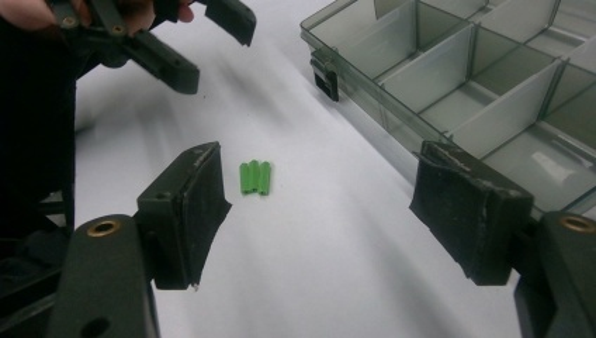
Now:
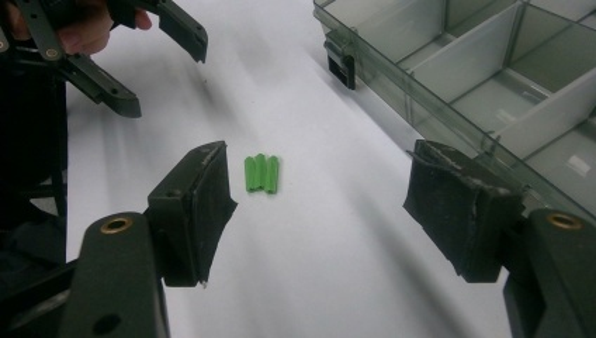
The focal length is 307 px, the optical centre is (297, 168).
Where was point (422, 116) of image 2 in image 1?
[396, 123]
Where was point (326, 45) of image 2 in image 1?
[312, 63]
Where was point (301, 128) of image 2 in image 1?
[291, 137]
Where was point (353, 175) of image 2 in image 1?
[337, 177]
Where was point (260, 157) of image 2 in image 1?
[254, 162]
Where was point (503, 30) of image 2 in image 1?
[462, 47]
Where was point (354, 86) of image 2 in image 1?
[338, 98]
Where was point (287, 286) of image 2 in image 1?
[278, 276]
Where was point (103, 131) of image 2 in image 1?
[108, 145]
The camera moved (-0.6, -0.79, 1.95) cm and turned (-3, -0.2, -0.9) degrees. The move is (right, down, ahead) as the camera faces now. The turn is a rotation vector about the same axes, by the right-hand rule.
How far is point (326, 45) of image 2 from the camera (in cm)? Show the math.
In image 1: (312, 63)
Lens distortion: small
Corrected for the turn = (312, 63) rotated by (3, 0.2, 0.9) degrees = (315, 45)
Shift in x = 315 − 326 = -11 px
Pixels from centre = 315 − 297 = 18 px
Depth = (focal length × move right − pixels from centre × move ahead) / shift = (307 × (-0.6) − 18 × 1.95) / (-11) = (-184.2 − 35.1) / (-11) = -219.3 / (-11) = 19.9 cm
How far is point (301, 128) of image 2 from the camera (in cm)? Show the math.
In image 1: (291, 137)
Lens distortion: small
Corrected for the turn = (291, 137) rotated by (3, 0.2, 0.9) degrees = (293, 121)
Shift in x = 293 − 301 = -8 px, too small to triangulate
Depth ≈ 20.2 cm
